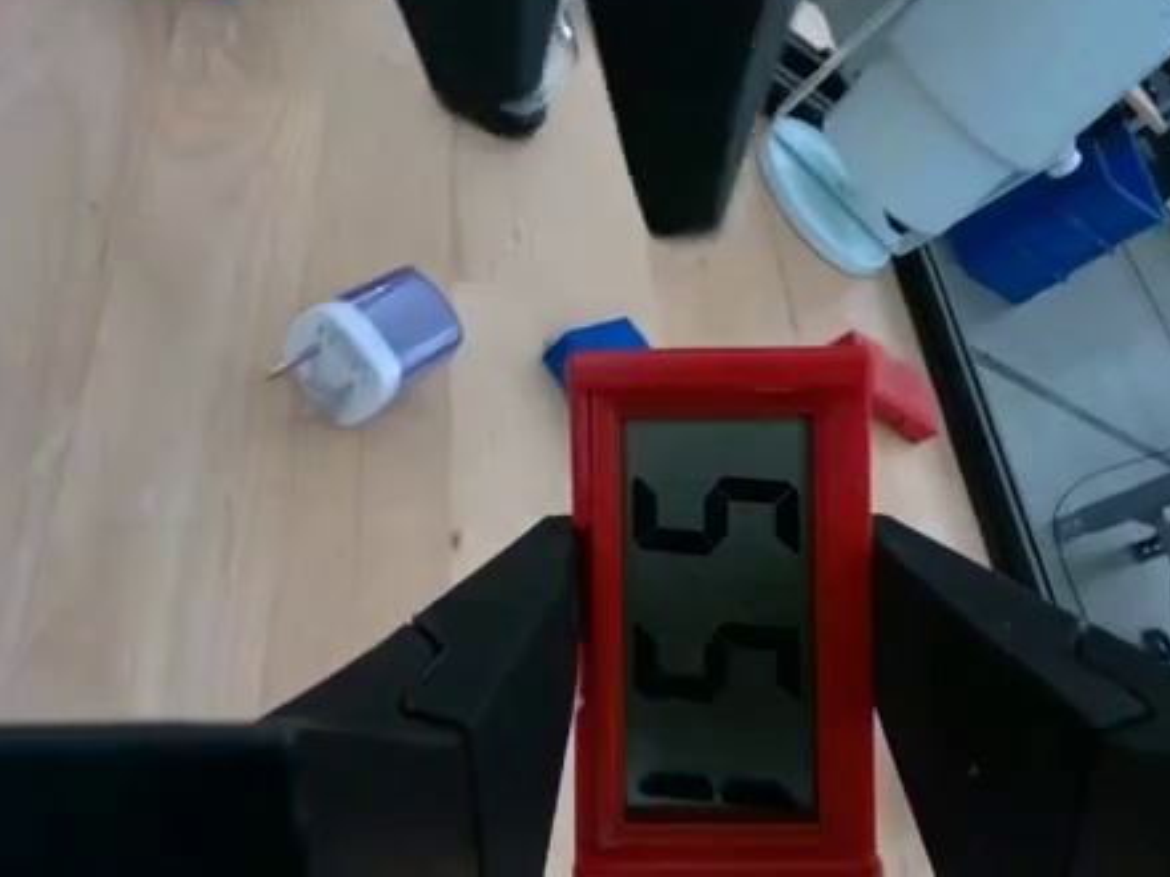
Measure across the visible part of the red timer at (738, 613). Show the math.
Actual span ≈ 3.1 cm
Endpoints: (587, 616), (869, 611)
Apparent span = √((869 − 587)² + (616 − 611)²) = 282 px
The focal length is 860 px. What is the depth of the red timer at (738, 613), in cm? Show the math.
Distance from the camera = focal length × actual span ÷ apparent span = 860 × 3.1 ÷ 282 = 9.5 cm
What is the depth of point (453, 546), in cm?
23.9
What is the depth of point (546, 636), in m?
0.079
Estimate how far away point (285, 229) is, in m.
0.251
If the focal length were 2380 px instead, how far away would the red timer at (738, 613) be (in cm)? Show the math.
Distance from the camera = focal length × actual span ÷ apparent span = 2380 × 3.1 ÷ 282 = 26.2 cm
